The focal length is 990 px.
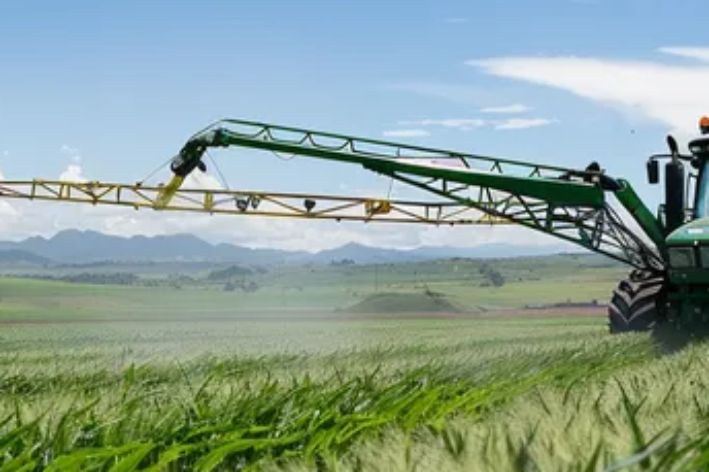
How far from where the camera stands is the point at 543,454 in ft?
7.19

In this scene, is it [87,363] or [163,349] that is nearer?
[87,363]

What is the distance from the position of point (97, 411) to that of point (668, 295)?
964 centimetres

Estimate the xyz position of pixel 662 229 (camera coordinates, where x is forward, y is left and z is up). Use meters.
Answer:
(13.89, -4.13, 0.05)

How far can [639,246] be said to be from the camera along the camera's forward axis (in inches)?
544

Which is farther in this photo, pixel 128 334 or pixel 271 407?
pixel 128 334

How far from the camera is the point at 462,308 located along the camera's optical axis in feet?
183

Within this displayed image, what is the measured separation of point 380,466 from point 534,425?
71 centimetres

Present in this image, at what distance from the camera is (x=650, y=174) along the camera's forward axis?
1268 cm

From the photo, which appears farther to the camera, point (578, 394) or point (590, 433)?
point (578, 394)

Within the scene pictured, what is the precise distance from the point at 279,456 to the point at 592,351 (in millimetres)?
5761

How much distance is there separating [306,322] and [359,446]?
2117 cm

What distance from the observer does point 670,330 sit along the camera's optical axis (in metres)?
12.4

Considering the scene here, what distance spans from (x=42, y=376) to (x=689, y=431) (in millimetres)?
5320

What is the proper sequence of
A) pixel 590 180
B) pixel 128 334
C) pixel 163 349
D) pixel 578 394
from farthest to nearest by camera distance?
pixel 128 334, pixel 590 180, pixel 163 349, pixel 578 394

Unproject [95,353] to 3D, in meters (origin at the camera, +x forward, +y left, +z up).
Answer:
(10.35, 2.76, -1.26)

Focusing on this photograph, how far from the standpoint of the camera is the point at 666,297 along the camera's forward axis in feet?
42.0

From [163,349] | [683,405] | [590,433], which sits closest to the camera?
[590,433]

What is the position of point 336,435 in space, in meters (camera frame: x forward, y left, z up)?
(3.88, 0.07, -0.79)

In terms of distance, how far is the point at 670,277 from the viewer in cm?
1170

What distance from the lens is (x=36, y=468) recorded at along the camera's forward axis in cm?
309

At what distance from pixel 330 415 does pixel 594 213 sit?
9864 millimetres

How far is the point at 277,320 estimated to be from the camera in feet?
82.1
